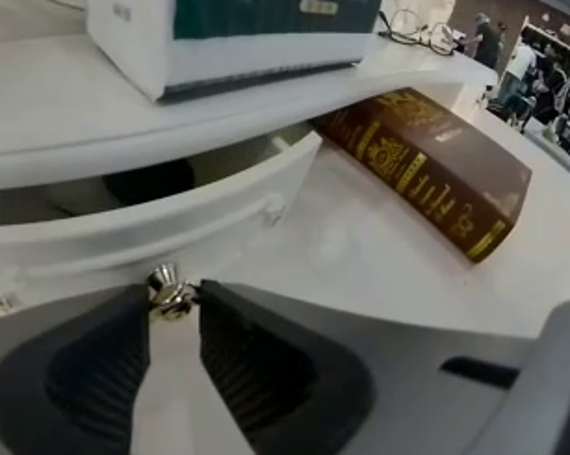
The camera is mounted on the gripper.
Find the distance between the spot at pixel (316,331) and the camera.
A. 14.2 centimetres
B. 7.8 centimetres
B

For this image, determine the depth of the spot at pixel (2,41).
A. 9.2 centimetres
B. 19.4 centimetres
A

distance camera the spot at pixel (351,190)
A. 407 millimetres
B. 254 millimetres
B

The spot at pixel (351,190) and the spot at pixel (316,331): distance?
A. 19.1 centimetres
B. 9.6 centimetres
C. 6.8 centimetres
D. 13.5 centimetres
A

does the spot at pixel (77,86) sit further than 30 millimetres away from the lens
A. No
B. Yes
B

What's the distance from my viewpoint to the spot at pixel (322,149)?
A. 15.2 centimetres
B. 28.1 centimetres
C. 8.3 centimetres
B

